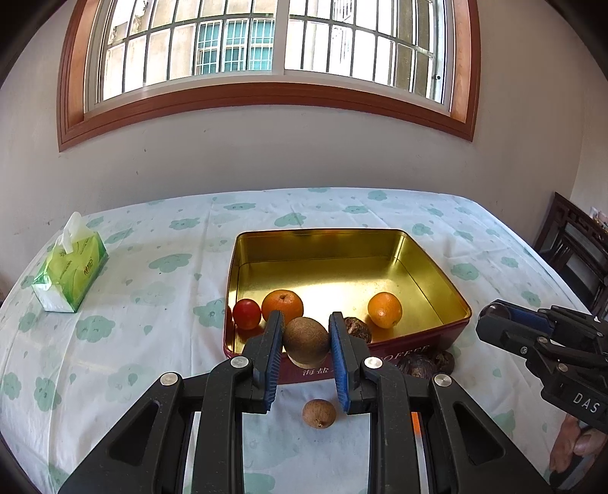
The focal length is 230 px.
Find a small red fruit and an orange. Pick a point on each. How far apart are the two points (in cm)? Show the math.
Small red fruit: pixel (246, 311), depth ≈ 21.5 cm
Orange: pixel (385, 311), depth ≈ 22.5 cm
Difference in the image plane ≈ 13.8 cm
Depth difference = 22.5 - 21.5 = 1.0 cm
Distance = sqrt(difference in the image plane^2 + depth difference^2) = sqrt(13.8^2 + 1.0^2) = 13.8 cm
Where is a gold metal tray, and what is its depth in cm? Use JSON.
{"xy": [336, 269], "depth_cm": 31.9}
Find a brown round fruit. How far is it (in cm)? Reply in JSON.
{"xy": [317, 412], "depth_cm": 14.4}
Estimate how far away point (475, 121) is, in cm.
64.8
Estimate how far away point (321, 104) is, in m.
0.561
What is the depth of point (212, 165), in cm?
59.8
